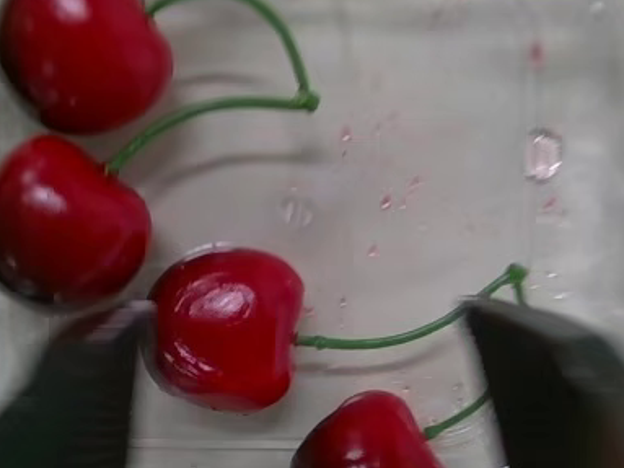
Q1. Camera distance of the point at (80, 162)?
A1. about 115 millimeters

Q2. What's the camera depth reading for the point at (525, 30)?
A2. about 141 millimeters

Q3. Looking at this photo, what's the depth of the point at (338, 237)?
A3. about 137 millimeters

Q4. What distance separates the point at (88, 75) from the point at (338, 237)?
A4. about 59 millimeters

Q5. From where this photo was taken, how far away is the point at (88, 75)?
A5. about 109 millimeters

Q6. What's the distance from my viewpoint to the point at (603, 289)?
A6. about 143 millimeters

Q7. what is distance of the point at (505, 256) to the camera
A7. about 142 millimeters

